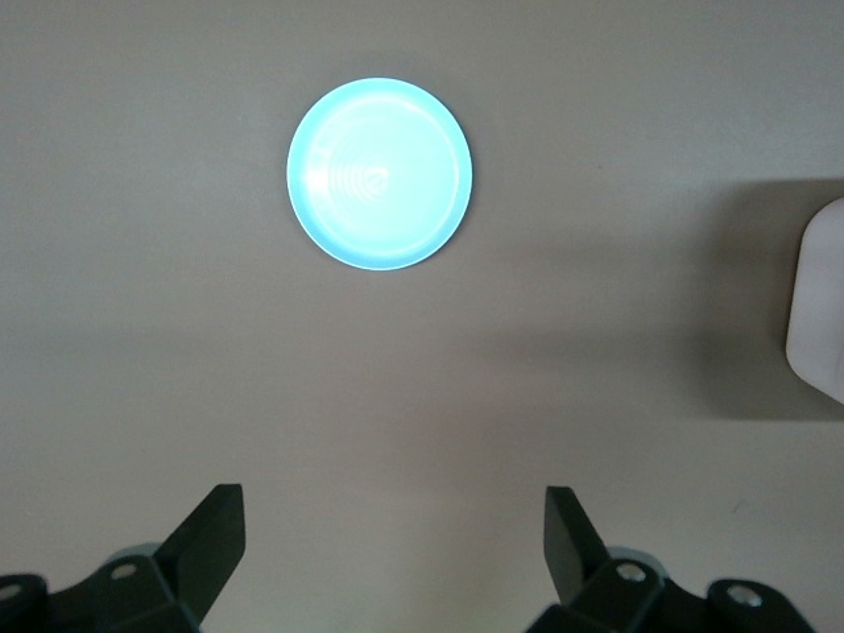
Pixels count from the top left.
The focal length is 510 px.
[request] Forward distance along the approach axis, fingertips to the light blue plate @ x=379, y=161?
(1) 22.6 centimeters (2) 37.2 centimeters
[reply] 2
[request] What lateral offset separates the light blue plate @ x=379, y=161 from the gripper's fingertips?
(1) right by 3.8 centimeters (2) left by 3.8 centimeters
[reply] 2
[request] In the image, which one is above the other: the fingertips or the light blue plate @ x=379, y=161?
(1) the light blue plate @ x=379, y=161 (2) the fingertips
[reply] 1
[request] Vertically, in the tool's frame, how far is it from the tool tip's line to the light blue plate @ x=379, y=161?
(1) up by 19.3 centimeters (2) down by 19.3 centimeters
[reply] 1
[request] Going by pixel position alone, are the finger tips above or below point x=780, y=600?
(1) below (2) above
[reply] 2
